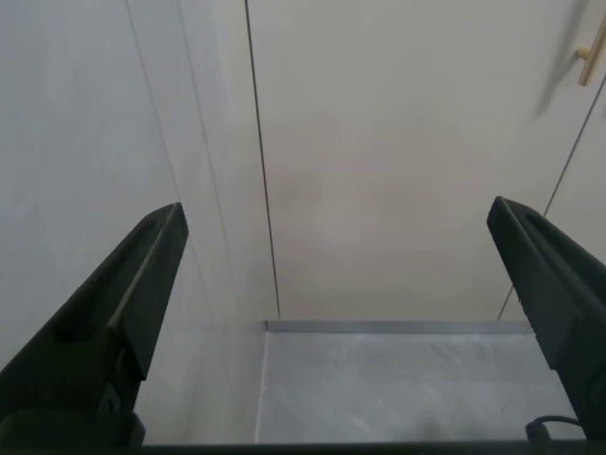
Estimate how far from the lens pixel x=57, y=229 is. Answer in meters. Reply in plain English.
Around 0.191 meters.

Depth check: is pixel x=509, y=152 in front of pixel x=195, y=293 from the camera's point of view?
No

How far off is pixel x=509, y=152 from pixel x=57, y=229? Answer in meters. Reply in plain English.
Around 0.532 meters.

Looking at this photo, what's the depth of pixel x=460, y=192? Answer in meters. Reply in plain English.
Looks like 0.586 meters.

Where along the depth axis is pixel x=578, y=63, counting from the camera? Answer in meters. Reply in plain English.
0.456 meters.

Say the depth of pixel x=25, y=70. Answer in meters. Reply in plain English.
The camera is 0.171 meters from pixel x=25, y=70.

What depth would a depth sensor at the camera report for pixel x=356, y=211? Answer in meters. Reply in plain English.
Close to 0.614 meters.

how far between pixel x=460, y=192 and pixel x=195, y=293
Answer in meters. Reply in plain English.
approx 0.400 meters

